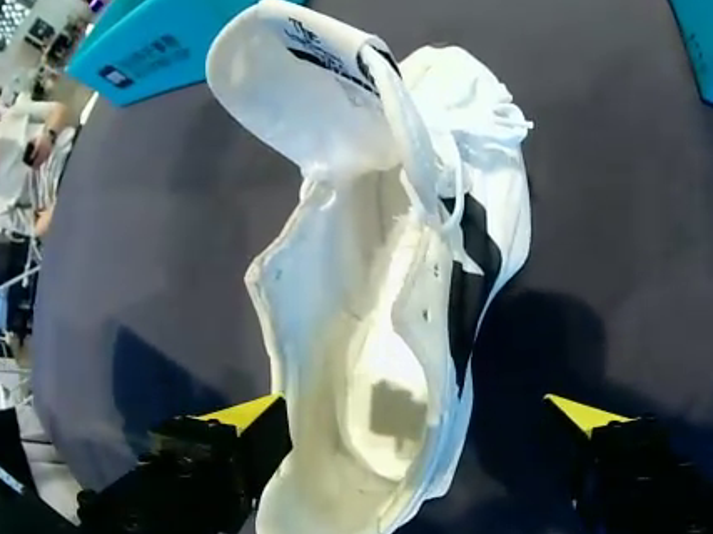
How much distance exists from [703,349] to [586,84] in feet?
0.682

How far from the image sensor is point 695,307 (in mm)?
142

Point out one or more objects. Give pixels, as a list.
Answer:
- white lace-up shoe [378,297]

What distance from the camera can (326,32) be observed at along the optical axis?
0.065m

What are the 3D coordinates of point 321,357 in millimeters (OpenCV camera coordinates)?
(-16, 40, 152)

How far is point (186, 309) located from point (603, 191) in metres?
0.345

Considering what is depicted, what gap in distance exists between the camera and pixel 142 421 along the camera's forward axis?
0.308m

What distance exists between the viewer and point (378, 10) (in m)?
0.281

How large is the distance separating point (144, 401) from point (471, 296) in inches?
13.84

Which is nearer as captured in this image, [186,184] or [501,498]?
[501,498]

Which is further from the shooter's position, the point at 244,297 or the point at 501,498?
the point at 244,297

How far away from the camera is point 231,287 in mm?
277

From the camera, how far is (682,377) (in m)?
0.139

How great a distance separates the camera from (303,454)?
0.139m

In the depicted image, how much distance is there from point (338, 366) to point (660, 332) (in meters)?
0.191

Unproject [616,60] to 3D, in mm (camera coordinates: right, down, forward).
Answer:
(197, -169, 186)

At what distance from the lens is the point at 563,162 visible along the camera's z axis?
7.63 inches

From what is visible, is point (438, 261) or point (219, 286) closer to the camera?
point (438, 261)
